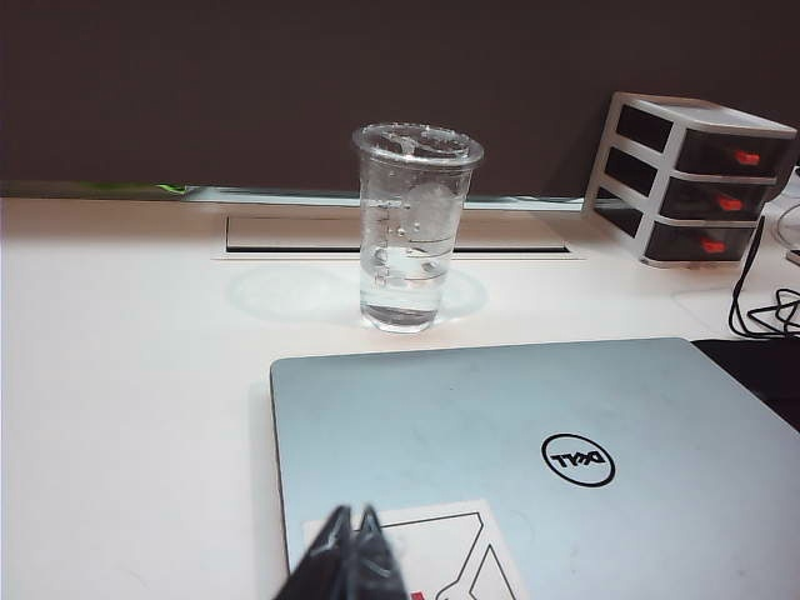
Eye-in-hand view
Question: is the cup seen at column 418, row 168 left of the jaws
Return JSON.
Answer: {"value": false}

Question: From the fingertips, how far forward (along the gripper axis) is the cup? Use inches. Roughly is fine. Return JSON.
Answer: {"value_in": 12}

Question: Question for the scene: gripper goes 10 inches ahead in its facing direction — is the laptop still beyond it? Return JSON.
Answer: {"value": false}

